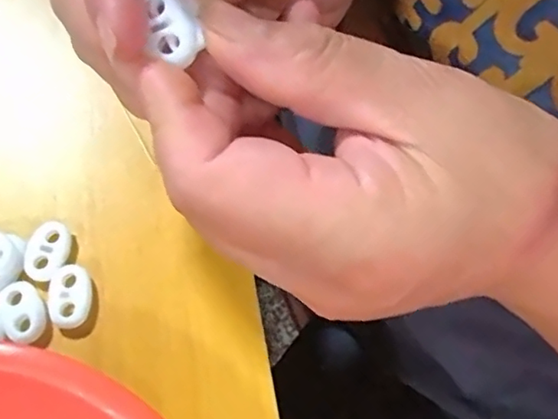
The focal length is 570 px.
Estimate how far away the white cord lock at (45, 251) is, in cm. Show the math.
Edge pixels: (47, 221), (47, 282)
Physical size ≈ 2.3 cm
Size in pixels = 282 − 221 = 61 px
Distance from the camera = focal length × physical size ÷ size in pixels = 570 × 2.3 ÷ 61 = 21.5 cm
